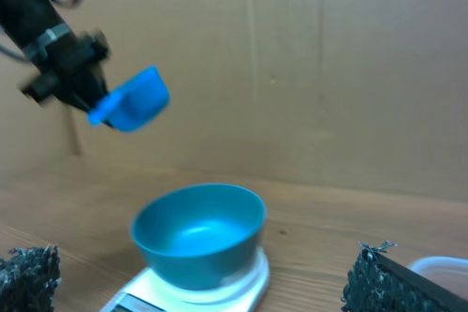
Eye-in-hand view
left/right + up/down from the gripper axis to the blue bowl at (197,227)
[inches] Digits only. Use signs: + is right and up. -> (-0.7, -8.6)
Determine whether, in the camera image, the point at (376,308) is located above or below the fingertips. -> below
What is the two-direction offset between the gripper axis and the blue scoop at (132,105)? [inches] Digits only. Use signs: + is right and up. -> (-3.4, -0.9)
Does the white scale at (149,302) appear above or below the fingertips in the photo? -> below
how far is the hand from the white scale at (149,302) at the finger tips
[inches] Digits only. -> 12.2
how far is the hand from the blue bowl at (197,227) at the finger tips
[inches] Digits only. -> 14.5
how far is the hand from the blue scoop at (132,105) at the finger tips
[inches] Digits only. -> 10.9
